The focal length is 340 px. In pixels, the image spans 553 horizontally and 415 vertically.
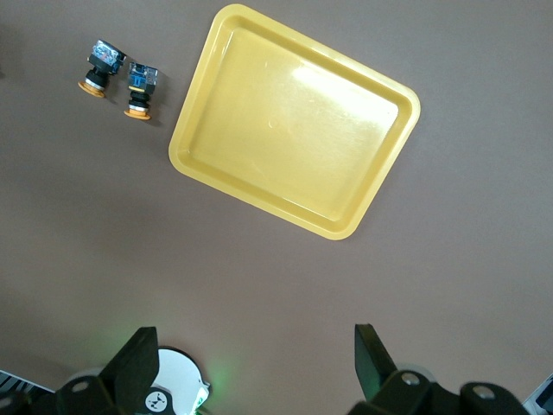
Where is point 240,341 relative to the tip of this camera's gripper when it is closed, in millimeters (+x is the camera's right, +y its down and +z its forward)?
(-65, 205, 504)

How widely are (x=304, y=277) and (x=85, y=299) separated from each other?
437 millimetres

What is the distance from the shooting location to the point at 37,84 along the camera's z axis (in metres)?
0.542

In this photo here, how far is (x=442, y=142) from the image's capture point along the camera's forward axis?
0.531 meters

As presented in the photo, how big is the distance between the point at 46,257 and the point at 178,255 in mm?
262

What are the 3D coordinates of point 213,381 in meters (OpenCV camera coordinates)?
(-0.137, 0.366, 0.703)

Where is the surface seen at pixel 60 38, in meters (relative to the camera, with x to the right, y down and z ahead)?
(-0.341, -0.267, 0.519)

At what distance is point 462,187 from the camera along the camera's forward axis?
550 millimetres

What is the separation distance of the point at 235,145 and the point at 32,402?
47.8 cm

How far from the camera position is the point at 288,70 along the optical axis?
1.679ft

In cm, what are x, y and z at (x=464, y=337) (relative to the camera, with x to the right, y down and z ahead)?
(35.7, 24.7, 63.6)

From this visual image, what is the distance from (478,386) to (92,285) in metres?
0.702

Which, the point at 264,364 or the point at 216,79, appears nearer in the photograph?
the point at 216,79

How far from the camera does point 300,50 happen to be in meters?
0.492

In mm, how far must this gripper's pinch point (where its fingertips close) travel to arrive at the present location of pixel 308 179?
417

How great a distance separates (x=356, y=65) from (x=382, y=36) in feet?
0.210

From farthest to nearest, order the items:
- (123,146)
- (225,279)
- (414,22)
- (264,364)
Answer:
(264,364)
(225,279)
(123,146)
(414,22)

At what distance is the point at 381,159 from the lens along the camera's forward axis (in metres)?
0.531

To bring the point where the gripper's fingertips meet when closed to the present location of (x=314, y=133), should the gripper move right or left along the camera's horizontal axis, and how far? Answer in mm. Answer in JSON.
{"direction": "right", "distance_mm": 68}

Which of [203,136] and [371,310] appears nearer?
[203,136]

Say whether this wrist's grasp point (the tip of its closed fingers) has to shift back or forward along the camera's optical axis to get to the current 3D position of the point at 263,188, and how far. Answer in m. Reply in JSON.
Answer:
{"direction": "forward", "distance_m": 0.408}

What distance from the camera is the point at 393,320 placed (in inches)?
24.93

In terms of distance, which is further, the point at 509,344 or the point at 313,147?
the point at 509,344

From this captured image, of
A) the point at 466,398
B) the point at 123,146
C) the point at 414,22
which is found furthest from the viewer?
the point at 123,146

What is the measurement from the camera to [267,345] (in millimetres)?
668

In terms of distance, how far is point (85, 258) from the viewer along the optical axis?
0.633 meters

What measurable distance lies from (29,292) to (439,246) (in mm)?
791
